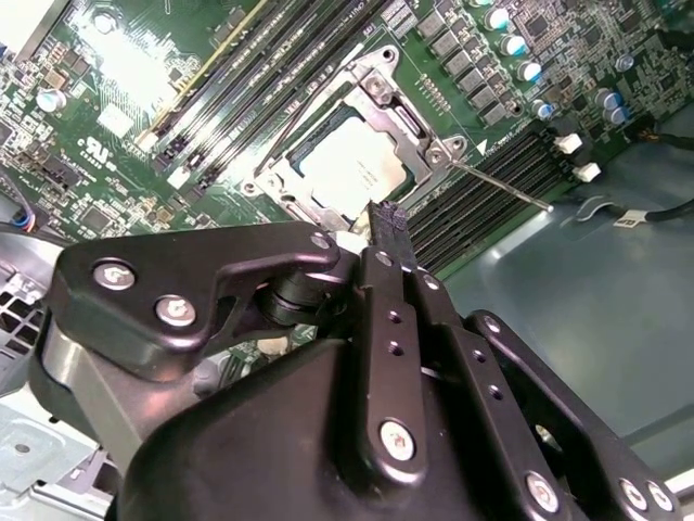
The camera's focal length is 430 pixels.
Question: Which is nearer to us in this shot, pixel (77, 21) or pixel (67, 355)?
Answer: Pixel (67, 355)

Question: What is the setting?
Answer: Inside an open computer or server chassis

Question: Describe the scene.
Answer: A black robotic gripper with several jointed links reaches over a green circuit board. The board holds a processor in a metal socket frame, with rows of long dark slots on both sides. Bare grey metal and some cables are visible to the right.

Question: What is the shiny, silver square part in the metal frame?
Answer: It is a computer processor seated in its socket.

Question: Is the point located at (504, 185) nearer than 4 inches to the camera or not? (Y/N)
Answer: N

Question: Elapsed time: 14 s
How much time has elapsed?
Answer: 14 seconds have elapsed.

